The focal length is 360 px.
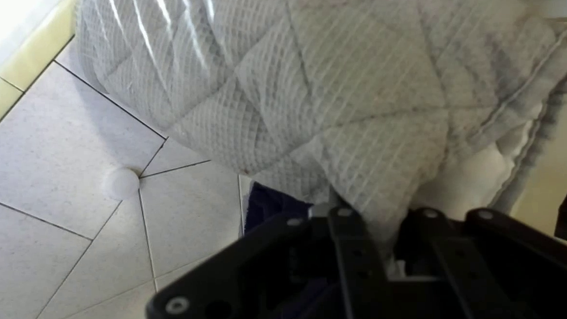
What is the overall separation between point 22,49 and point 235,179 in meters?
0.216

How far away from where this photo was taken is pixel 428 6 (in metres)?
0.120

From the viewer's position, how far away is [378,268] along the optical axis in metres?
0.091

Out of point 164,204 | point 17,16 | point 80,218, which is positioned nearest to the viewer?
point 17,16

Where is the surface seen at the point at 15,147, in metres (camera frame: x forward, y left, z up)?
(0.262, 0.195, 0.009)

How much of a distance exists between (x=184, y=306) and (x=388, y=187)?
7.0cm

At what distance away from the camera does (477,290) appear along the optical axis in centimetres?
8.0

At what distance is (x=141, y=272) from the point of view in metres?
0.348

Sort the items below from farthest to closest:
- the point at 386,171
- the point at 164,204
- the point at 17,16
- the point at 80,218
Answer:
the point at 164,204 → the point at 80,218 → the point at 17,16 → the point at 386,171

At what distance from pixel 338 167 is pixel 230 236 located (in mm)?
309

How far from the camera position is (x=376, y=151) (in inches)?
4.63

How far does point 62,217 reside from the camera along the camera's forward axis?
0.292 meters

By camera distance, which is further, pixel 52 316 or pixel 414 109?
pixel 52 316

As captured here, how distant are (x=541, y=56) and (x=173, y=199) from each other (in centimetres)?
31.3

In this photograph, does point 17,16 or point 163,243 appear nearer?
point 17,16

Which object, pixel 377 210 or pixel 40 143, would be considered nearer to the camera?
pixel 377 210

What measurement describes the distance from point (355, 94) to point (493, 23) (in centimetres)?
5.1

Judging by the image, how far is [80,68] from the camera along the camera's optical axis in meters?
0.273

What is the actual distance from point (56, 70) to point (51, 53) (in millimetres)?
13

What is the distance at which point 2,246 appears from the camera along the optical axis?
0.270 meters

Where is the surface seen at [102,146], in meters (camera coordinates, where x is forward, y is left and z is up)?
(0.299, 0.151, 0.011)

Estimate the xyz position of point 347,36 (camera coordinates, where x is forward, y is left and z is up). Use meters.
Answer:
(0.122, -0.022, 0.043)

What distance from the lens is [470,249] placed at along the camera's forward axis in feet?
0.313
